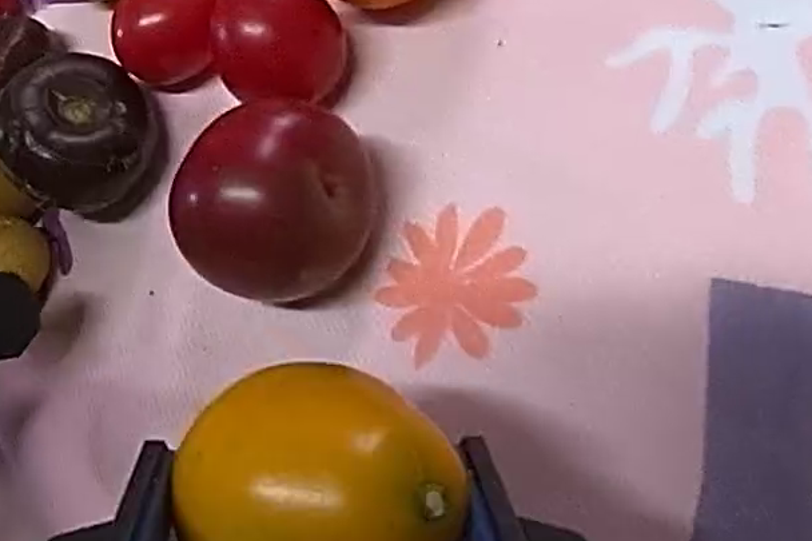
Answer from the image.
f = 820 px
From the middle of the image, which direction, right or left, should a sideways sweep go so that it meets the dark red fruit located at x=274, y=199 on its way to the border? Left
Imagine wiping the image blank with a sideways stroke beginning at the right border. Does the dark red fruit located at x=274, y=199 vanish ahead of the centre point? No
